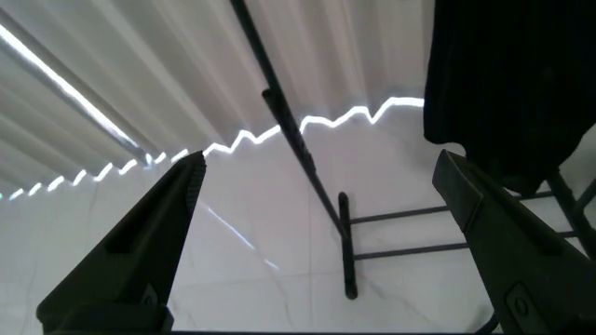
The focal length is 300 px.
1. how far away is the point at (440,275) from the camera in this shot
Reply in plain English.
Its depth is about 99 centimeters.
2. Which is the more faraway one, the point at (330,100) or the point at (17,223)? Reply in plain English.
The point at (17,223).
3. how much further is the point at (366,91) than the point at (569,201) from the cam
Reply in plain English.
Close to 36 centimeters.
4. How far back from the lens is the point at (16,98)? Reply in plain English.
132 centimeters.
